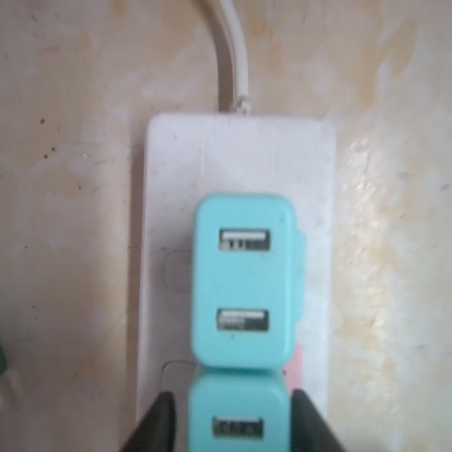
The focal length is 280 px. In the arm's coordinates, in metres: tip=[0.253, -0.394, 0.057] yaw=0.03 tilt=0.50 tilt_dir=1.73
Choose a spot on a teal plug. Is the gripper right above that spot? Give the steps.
Teal plug: at (237, 436)
Where the gripper would land: (229, 410)
Gap right in the image ≈ 0.004 m
Gap up in the image ≈ 0.006 m (measured parallel to the ground, though from here the point appears below the landing spot)
Image right, in the arm's axes = (cos(yaw), sin(yaw)) = (cos(0.03), sin(0.03)) = (1.000, 0.030)
Image up, in the arm's axes = (-sin(yaw), cos(yaw)) = (-0.030, 1.000)
Move = gap right × image right + gap up × image up = 0.004 × (1.000, 0.030) + 0.006 × (-0.030, 1.000) = (0.004, 0.006) m
New position = tip + move = (0.253, -0.394) + (0.004, 0.006) = (0.257, -0.388) m
Length of the move = √(0.004² + 0.006²) = 0.007 m
Lined up (within 0.02 m)? 0.007 < 0.02, so yes
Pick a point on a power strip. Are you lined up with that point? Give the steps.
Power strip: at (315, 173)
Where the gripper would land: (229, 410)
Gap right in the image ≈ 0.033 m
Gap up in the image ≈ 0.079 m
Image right, in the arm's axes = (cos(yaw), sin(yaw)) = (cos(0.03), sin(0.03)) = (1.000, 0.030)
Image up, in the arm's axes = (-sin(yaw), cos(yaw)) = (-0.030, 1.000)
Move = gap right × image right + gap up × image up = 0.033 × (1.000, 0.030) + 0.079 × (-0.030, 1.000) = (0.031, 0.080) m
New position = tip + move = (0.253, -0.394) + (0.031, 0.080) = (0.284, -0.314) m
Length of the move = √(0.031² + 0.080²) = 0.086 m
Lined up (within 0.02 m)? 0.086 ≥ 0.02, so no
